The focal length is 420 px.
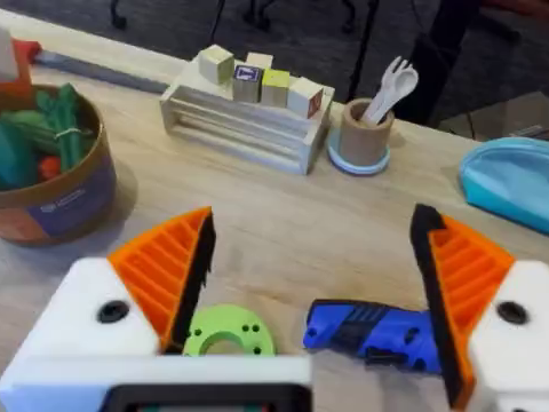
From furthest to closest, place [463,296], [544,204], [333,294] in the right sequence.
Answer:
[544,204] → [333,294] → [463,296]

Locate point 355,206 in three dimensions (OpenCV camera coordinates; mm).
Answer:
(92, 1, 474)

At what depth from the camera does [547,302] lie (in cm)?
11.2

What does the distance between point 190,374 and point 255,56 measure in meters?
0.457

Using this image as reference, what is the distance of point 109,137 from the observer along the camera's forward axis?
0.513 metres

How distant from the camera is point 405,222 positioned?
46.4cm

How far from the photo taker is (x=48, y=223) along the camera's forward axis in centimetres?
38.0

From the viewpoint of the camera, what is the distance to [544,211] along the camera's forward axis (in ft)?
1.457

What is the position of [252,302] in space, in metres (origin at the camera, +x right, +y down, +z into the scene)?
(-0.020, 0.091, 0.397)

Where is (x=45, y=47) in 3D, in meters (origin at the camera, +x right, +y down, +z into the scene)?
(-0.325, -0.226, 0.615)

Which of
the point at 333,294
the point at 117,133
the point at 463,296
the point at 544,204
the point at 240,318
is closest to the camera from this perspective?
the point at 463,296

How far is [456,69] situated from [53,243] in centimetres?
212.1

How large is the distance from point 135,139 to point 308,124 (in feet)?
0.687

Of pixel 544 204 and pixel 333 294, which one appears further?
pixel 544 204

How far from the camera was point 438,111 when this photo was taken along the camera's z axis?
6.002ft

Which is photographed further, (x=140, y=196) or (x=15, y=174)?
(x=140, y=196)

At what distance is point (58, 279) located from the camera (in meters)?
0.401

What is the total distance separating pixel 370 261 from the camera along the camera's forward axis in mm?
431

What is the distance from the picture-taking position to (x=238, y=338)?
1.175ft

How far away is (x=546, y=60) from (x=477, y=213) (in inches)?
87.74

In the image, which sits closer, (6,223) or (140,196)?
(6,223)

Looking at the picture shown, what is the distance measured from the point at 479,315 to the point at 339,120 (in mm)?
463

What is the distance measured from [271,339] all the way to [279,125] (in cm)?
24.1
